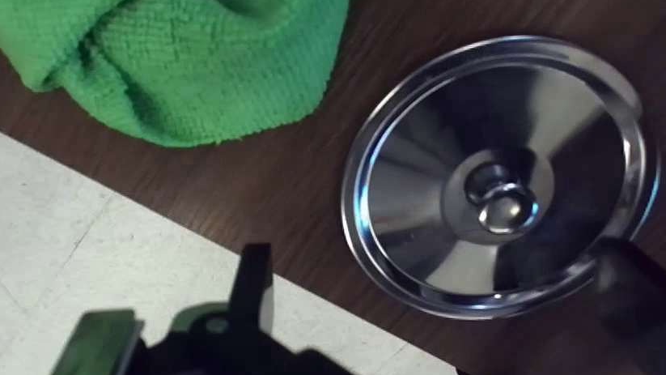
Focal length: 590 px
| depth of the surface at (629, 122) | 18 cm |
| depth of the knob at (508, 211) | 19 cm |
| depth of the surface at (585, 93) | 17 cm |
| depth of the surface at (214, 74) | 15 cm |
